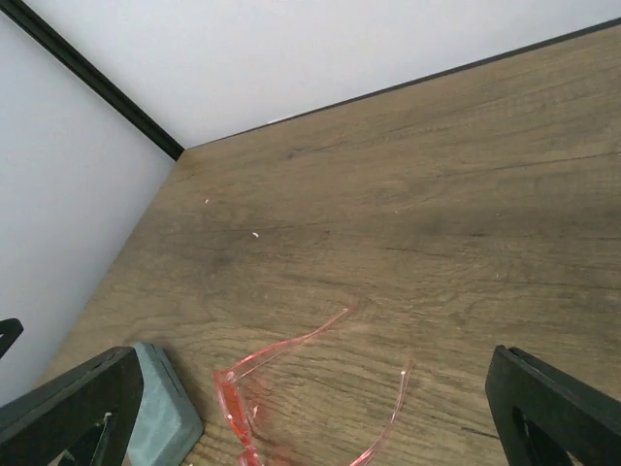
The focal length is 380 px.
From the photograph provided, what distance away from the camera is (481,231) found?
329 millimetres

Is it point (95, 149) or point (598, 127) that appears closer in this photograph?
point (598, 127)

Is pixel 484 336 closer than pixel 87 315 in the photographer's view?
Yes

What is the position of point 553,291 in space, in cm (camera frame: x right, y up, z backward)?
(17.6, -4.2, -27.0)

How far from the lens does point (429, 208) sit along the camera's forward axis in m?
0.376

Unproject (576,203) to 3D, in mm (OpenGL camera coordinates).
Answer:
(212, 23, -296)

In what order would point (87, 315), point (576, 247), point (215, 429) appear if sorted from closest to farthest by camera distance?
point (576, 247), point (215, 429), point (87, 315)

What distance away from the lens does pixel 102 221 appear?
0.788m

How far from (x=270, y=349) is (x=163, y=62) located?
569 millimetres

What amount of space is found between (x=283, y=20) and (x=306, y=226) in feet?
0.981

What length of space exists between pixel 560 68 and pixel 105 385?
47.0cm

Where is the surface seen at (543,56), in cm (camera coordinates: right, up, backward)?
(25.3, 19.0, -40.3)

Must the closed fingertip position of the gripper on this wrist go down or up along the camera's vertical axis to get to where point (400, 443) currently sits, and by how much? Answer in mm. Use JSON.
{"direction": "down", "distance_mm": 117}

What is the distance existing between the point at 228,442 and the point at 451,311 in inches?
9.39

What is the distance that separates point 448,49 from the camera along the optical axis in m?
0.484

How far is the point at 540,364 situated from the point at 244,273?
427mm

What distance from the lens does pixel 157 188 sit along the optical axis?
88.8 centimetres

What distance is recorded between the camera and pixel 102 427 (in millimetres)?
84

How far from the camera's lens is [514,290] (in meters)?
0.286

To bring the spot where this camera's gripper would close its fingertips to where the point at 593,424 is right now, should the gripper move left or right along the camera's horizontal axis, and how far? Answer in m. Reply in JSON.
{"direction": "right", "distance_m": 0.047}

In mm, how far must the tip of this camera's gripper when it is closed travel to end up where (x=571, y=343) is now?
232

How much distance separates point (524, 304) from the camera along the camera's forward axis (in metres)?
0.276

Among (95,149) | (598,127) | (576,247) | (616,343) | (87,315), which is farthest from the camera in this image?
(95,149)

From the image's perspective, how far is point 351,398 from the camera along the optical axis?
0.311 metres

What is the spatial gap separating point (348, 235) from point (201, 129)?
0.547 meters

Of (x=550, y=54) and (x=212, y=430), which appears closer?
(x=212, y=430)

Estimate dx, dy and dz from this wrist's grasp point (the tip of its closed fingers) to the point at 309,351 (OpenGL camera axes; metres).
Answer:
(-0.001, -0.079, -0.266)
